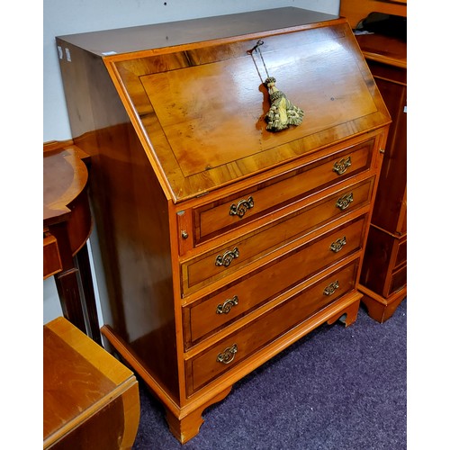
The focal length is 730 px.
What's the depth of the half-moon side table in this frame?
[A] 13.2 feet [B] 6.3 feet [C] 3.0 feet
-> B
The sloped bureau lid — depth?
[A] 6.5 feet [B] 10.5 feet [C] 17.2 feet [D] 4.0 feet
-> A
The gold tassel closer than 9 feet to the lens?
[A] No [B] Yes
-> B
Checking: how far is point (319,113) from my camera right now?
[A] 11.8 feet [B] 6.9 feet [C] 20.0 feet
-> B
